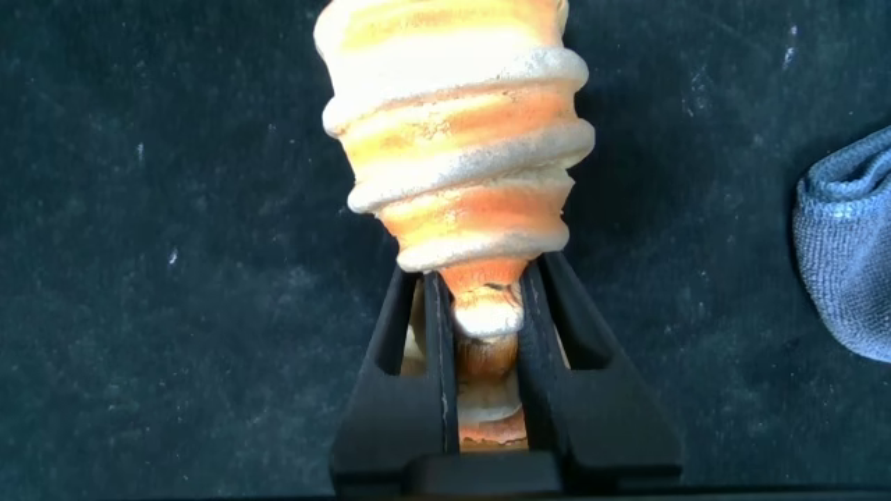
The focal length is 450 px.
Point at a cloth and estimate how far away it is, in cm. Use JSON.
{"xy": [849, 238], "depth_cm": 13.0}
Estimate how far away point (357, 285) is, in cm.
12.7
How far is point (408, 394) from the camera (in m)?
0.075
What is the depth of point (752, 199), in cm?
13.4
